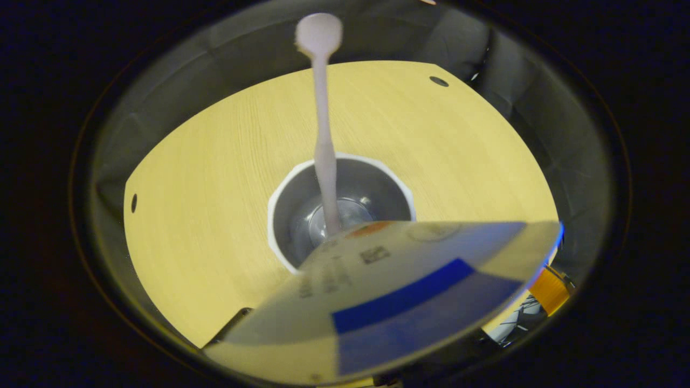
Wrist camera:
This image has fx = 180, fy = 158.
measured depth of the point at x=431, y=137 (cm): 21.9
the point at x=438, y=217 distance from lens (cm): 18.4
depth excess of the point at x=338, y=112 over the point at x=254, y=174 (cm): 3.4
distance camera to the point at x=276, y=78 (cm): 25.1
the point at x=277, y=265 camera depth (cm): 16.0
